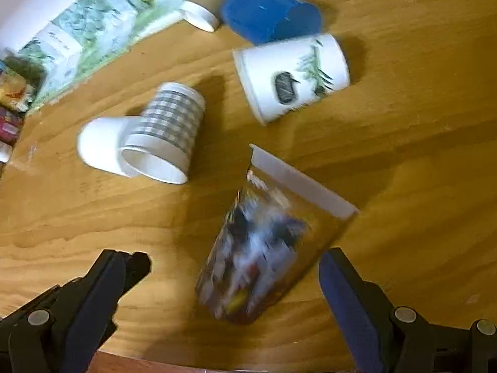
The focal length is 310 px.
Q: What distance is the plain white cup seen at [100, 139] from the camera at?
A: Depth: 31.7 centimetres.
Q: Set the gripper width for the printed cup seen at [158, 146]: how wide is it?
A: Best guess: 6.0 centimetres.
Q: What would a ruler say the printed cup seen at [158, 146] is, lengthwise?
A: Around 10.0 centimetres, longest side.
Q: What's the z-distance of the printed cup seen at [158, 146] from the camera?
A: 26.8 centimetres, roughly.
